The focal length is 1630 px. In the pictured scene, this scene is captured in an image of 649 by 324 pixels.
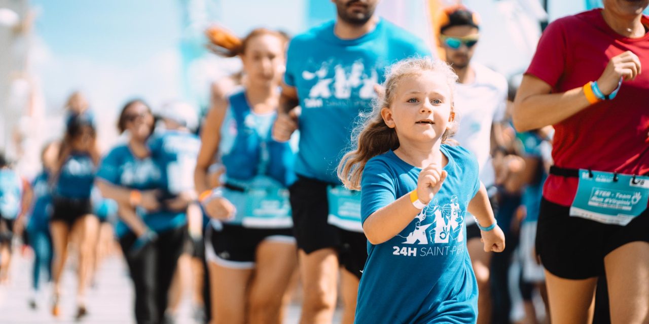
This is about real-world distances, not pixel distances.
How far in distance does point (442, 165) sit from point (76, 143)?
15.0m

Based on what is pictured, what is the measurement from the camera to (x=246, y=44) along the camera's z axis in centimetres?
1099

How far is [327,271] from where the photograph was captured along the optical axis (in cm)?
847

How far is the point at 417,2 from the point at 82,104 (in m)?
7.65

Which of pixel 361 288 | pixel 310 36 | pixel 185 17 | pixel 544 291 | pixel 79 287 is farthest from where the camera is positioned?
pixel 185 17

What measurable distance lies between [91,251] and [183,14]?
5.04 metres

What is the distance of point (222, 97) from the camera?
37.7ft

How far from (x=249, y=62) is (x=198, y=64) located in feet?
47.1

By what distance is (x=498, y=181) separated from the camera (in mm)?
13254

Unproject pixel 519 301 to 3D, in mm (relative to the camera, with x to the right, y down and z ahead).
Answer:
(1946, 1400, 16310)

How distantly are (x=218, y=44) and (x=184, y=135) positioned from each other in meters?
3.83

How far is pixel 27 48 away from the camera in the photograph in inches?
2588

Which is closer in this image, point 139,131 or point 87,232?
point 139,131

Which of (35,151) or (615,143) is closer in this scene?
(615,143)

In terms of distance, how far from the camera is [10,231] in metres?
26.6

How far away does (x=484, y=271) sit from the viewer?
1063 centimetres

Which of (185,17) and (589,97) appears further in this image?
(185,17)

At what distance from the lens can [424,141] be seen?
5.99 meters

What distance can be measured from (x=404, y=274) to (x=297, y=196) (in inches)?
122

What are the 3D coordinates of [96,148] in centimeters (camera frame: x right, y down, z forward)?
(-293, -18, 2098)

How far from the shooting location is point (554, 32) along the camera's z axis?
7.28m

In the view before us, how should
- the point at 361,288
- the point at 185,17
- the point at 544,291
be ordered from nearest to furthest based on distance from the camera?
1. the point at 361,288
2. the point at 544,291
3. the point at 185,17

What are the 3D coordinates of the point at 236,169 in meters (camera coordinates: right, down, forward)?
(-0.57, 0.05, 10.52)
